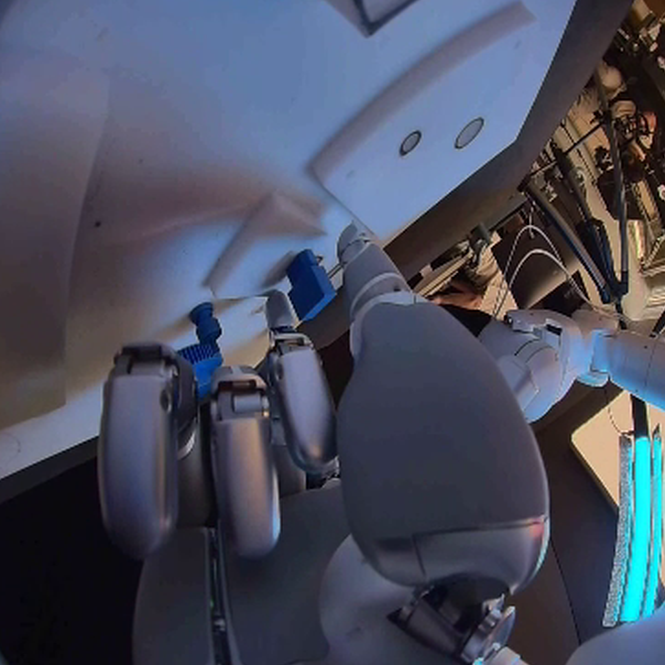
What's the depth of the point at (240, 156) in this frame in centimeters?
roughly 6.8 centimetres
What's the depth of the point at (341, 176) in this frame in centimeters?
roughly 9.5 centimetres
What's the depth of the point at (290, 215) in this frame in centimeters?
roughly 9.9 centimetres
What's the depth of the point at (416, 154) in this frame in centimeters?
roughly 10.9 centimetres
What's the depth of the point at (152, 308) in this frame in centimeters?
roughly 9.6 centimetres
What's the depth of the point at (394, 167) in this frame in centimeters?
roughly 10.9 centimetres
